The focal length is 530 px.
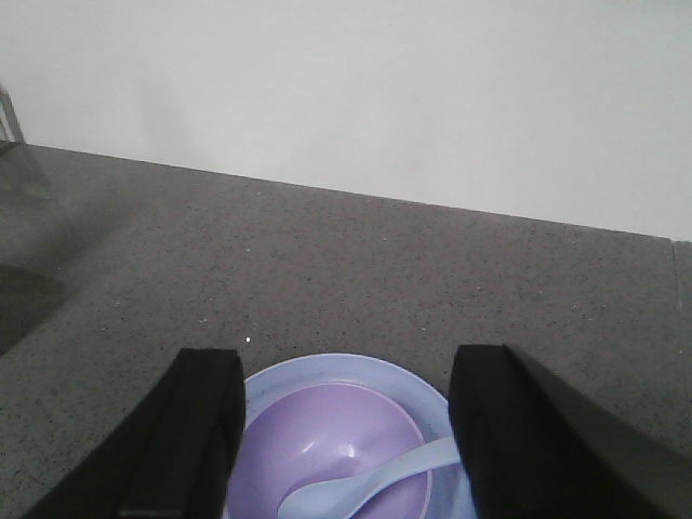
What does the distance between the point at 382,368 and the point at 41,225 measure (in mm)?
536

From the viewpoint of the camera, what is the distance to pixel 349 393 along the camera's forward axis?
397 mm

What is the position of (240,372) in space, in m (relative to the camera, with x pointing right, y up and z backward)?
(-0.021, -0.027, -0.108)

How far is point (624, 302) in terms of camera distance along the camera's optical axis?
51.6cm

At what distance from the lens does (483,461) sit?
92mm

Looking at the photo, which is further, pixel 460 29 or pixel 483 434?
pixel 460 29

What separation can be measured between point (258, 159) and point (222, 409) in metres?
0.688

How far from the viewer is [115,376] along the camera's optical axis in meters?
0.497

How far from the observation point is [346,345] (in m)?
0.502

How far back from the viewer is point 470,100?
22.94 inches

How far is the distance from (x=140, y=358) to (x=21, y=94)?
0.608 metres

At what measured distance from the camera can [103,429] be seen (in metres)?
0.452

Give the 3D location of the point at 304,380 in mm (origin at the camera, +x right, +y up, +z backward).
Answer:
(-34, -118, -451)

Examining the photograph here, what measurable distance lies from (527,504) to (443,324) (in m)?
0.445

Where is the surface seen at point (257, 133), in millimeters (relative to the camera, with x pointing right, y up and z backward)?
(-118, 148, -726)

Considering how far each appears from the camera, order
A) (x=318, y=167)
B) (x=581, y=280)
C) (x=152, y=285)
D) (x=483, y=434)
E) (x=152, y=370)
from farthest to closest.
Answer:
(x=318, y=167), (x=152, y=285), (x=581, y=280), (x=152, y=370), (x=483, y=434)

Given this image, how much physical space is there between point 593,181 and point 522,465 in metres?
0.567

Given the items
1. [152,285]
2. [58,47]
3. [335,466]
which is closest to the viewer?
[335,466]

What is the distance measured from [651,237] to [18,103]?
96.2 cm

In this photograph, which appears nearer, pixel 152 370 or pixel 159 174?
pixel 152 370

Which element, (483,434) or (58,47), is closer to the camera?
(483,434)

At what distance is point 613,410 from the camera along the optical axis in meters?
0.424

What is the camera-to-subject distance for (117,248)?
664 millimetres
